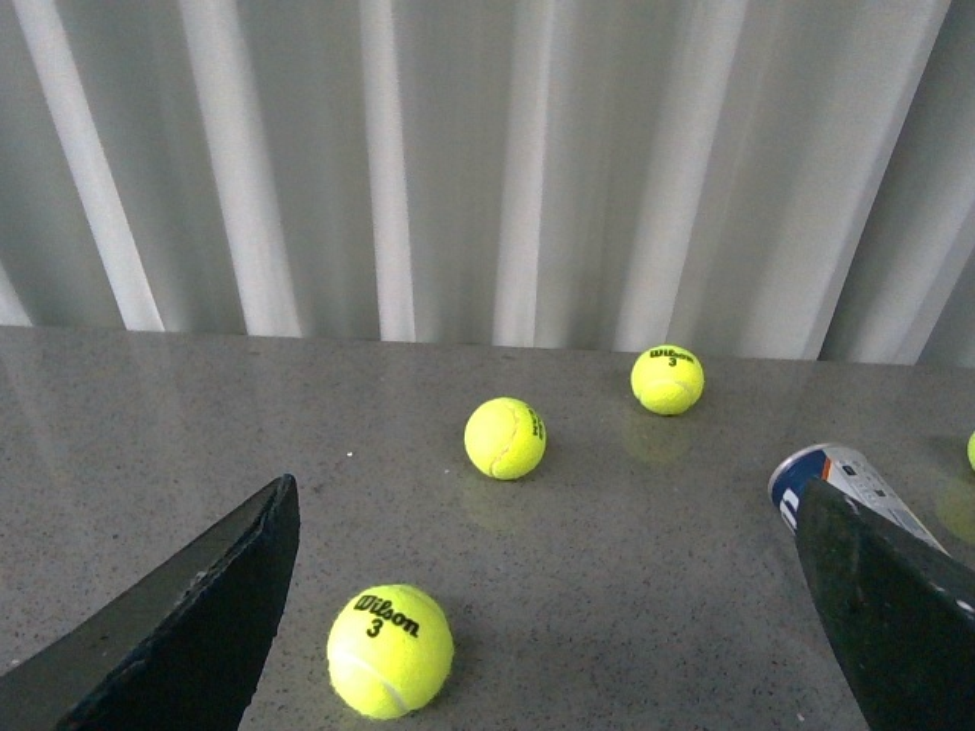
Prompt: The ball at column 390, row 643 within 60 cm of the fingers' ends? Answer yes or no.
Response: Yes

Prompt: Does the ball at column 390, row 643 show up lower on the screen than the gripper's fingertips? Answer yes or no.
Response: Yes.

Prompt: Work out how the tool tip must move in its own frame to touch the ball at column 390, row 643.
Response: 5.8 cm left / 20.6 cm down / 12.3 cm forward.

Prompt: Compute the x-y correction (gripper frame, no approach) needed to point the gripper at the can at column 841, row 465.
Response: 23.7 cm right / 19.4 cm down.

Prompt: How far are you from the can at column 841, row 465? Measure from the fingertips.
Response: Roughly 39.8 cm.

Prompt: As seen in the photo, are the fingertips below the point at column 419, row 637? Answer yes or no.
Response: No.

